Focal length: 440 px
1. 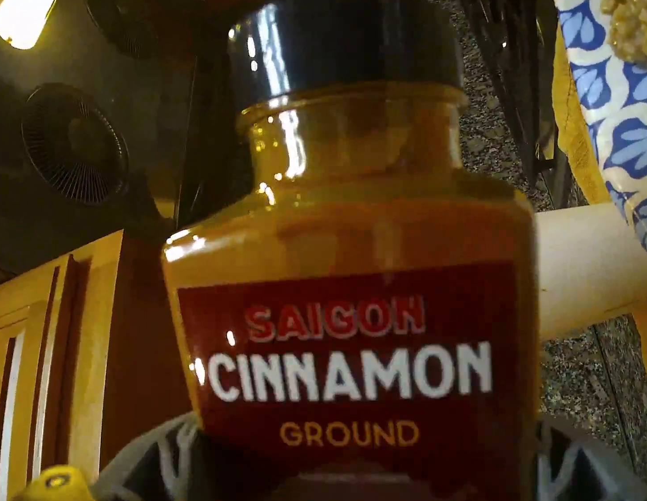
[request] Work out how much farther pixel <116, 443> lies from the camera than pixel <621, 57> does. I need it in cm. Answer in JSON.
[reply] {"answer_cm": 21.7}
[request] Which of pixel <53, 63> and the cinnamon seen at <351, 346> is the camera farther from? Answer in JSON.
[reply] {"answer": "pixel <53, 63>"}
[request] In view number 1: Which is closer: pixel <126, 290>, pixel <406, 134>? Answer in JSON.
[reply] {"answer": "pixel <406, 134>"}
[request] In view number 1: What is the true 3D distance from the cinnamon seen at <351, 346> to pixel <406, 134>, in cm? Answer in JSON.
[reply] {"answer_cm": 4.4}
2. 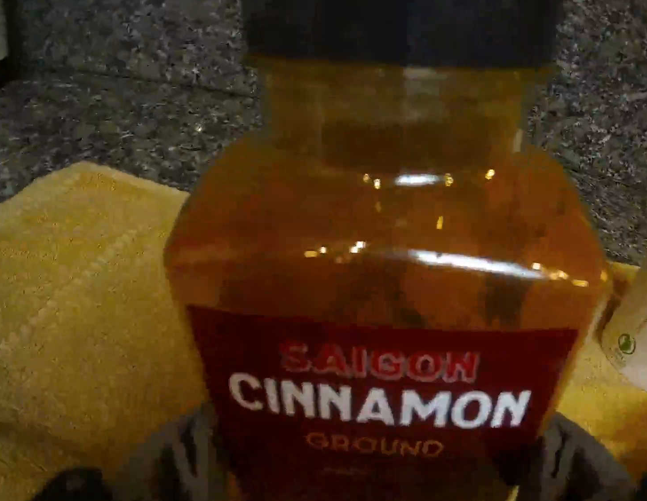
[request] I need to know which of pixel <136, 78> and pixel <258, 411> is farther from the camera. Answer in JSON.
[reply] {"answer": "pixel <136, 78>"}
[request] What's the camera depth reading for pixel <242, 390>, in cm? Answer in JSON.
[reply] {"answer_cm": 8.0}
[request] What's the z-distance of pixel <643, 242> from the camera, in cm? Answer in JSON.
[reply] {"answer_cm": 38.0}
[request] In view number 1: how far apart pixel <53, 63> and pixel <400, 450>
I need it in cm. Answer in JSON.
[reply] {"answer_cm": 85.9}
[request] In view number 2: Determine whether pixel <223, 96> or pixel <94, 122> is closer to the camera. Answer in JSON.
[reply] {"answer": "pixel <94, 122>"}
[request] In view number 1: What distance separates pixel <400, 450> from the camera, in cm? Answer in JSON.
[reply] {"answer_cm": 8.1}
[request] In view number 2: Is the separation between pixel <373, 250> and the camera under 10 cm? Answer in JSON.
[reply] {"answer": true}
